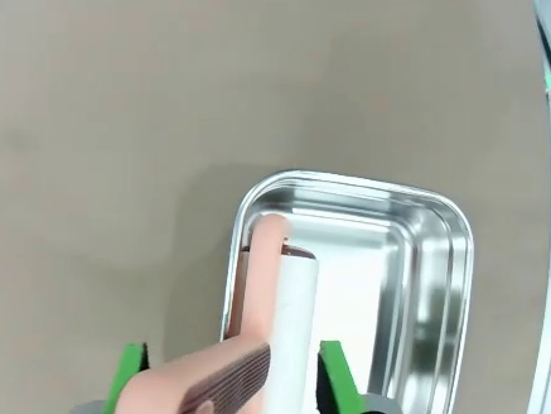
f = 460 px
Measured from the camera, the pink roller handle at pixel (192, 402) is 10 cm away.
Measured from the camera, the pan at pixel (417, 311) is 26 cm away.
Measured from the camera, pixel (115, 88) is 25 cm away.
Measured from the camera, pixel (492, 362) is 29 cm away.
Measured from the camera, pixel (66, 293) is 24 cm away.
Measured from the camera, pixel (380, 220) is 27 cm away.
